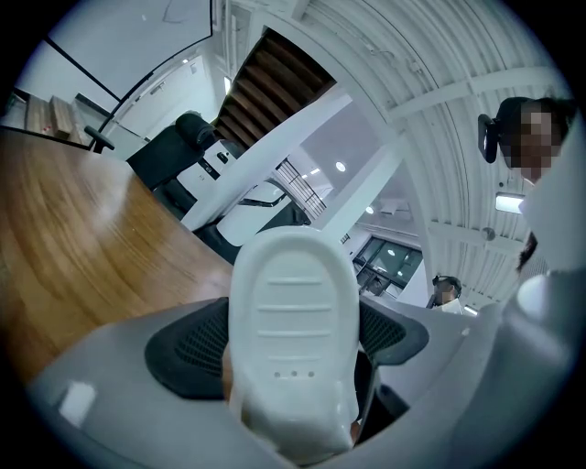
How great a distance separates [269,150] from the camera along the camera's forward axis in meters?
1.185

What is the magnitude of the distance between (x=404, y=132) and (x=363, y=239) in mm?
7296

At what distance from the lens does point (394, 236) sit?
21.272 feet

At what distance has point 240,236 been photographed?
1.338 metres

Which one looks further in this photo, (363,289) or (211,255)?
(363,289)

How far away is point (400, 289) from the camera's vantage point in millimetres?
5273

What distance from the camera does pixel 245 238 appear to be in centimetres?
135.0

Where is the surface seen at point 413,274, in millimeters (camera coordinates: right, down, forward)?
(5636, 1944, 5124)

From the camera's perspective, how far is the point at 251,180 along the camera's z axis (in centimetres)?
151.3

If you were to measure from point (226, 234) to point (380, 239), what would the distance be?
854.0 centimetres

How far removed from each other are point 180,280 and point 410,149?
2.420m

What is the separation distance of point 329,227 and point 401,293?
6171mm

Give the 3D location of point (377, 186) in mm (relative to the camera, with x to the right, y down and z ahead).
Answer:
(837, -461, 1205)

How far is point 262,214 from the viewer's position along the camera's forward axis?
4.524 feet

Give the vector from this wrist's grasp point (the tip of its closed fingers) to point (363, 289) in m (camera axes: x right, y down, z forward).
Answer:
(3.688, 2.923, 6.335)

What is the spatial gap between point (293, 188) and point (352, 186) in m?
5.739

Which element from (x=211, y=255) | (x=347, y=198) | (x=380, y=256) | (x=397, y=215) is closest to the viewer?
(x=211, y=255)

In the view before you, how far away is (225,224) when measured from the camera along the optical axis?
4.408 ft

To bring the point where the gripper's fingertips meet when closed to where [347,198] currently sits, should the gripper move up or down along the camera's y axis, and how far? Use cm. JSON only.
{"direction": "up", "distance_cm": 36.3}

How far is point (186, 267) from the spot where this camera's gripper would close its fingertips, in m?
0.354

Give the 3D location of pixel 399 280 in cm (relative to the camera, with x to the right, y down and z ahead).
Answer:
(508.2, 228.5, 543.9)

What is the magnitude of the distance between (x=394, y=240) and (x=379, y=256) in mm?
1227

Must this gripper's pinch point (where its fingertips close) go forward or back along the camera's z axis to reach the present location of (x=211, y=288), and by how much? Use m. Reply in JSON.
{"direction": "forward", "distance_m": 0.222}

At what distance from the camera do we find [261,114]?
1936 mm

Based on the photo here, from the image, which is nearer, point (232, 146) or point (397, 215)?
point (232, 146)

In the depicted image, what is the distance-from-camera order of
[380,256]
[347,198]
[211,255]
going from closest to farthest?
[211,255]
[347,198]
[380,256]
